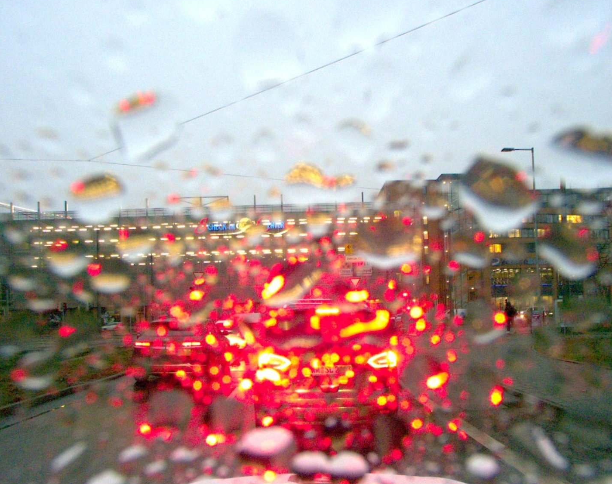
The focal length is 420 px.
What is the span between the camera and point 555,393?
688 cm

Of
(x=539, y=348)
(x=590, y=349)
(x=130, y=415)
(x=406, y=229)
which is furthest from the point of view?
(x=406, y=229)

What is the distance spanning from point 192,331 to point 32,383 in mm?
3702

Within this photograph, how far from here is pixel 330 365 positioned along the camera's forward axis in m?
4.67

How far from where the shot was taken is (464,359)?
11.8m

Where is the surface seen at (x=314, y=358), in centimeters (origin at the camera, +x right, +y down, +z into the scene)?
(10, 133, 466)

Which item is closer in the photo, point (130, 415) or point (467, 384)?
point (467, 384)

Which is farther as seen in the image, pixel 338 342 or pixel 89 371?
pixel 89 371

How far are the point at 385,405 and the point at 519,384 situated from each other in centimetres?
491

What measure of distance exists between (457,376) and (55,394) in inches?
339

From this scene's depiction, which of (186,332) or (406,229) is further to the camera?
(406,229)

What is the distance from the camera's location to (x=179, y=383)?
31.2 feet

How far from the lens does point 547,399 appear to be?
6.62m

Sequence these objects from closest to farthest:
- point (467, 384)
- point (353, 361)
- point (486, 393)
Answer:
point (353, 361) → point (486, 393) → point (467, 384)

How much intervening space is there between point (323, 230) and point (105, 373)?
1846cm

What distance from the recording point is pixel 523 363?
1044 cm

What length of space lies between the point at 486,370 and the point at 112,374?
9676 millimetres

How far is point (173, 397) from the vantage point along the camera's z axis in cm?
944

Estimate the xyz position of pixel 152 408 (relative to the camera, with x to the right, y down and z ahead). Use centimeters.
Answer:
(-354, 377, 919)

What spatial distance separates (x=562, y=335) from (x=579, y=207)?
677 cm

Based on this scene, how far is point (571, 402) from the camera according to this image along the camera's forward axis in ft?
20.7

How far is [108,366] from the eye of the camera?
1236 centimetres

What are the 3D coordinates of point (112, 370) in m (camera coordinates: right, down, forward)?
(-5.40, 3.54, 11.33)
